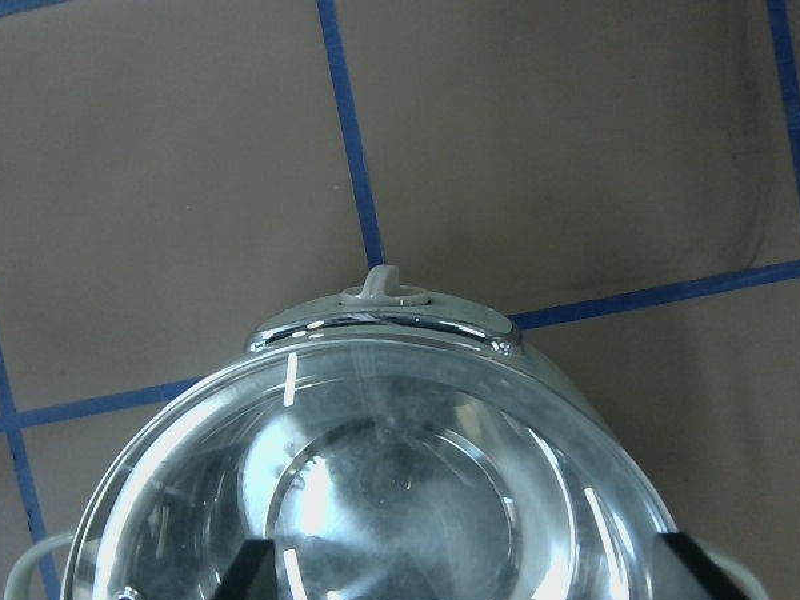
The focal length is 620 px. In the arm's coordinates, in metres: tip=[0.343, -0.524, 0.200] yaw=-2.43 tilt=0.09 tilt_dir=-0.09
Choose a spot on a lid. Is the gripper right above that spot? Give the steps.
Lid: at (420, 480)
Where the gripper would land: (458, 435)
Error right in the image ~ -0.019 m
Error up in the image ~ -0.024 m
Image right, in the arm's axes = (cos(yaw), sin(yaw)) = (cos(-2.43), sin(-2.43)) = (-0.757, -0.653)
Image up, in the arm's axes = (-sin(yaw), cos(yaw)) = (0.653, -0.757)
Move = error right * image right + error up * image up = -0.019 * (-0.757, -0.653) + (-0.024) * (0.653, -0.757) = (-0.001, 0.031) m
Target = tip + move = (0.343, -0.524) + (-0.001, 0.031) = (0.342, -0.493) m
Distance to move = sqrt((-0.001)**2 + 0.031**2) = 0.031 m
Lined up (within 0.02 m)? 0.031 >= 0.02, so no
